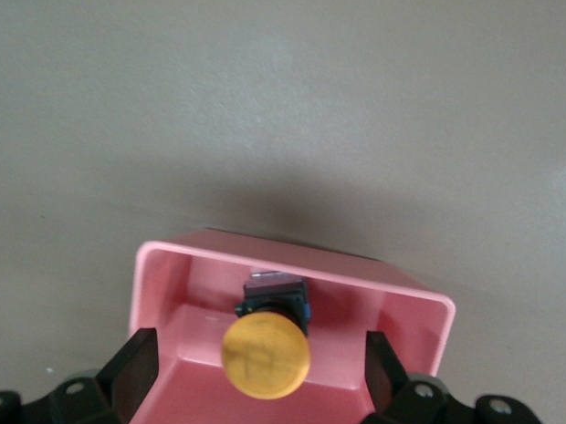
Tell me how far into the scene the pink bin located at <158, 291> sits, measured from the camera. Answer in a sentence.
Answer: The pink bin located at <158, 291> sits 7.0 in from the camera.
Which is nearest the camera out of the yellow button located at <265, 356> and point <335, 177>? Answer in a sentence.
Answer: Comparing how far the yellow button located at <265, 356> and point <335, 177> are from the camera, the nearer is the yellow button located at <265, 356>.
Please report the distance between the lens and point <177, 166>. Answer in a sentence.
Answer: Seen from the camera, point <177, 166> lies at a depth of 8.7 in.
how far between the yellow button located at <265, 356> and the pink bin located at <158, 291>
Answer in a sentence.
Answer: Measured in 3D, the distance from the yellow button located at <265, 356> to the pink bin located at <158, 291> is 2.6 in.
Report the point-to-point distance between point <224, 53> and point <335, 177>. Answer in a sentence.
Answer: Measured in 3D, the distance from point <224, 53> to point <335, 177> is 3.9 in.
